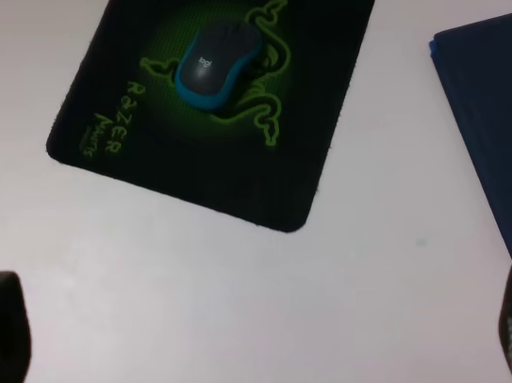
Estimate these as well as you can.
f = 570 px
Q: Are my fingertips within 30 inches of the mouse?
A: Yes.
